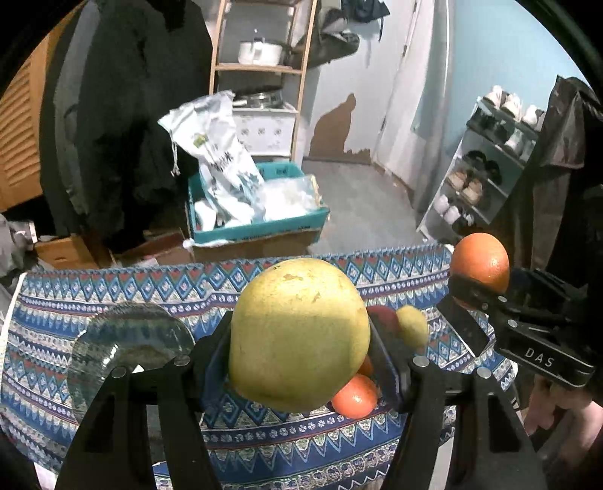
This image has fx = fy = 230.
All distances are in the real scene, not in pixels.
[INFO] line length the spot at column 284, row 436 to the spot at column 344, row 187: 142.2 cm
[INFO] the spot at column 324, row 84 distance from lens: 123.6 cm
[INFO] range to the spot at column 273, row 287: 8.5 cm
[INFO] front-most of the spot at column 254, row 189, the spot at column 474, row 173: the spot at column 254, row 189
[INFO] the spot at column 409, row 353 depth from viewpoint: 7.6 cm
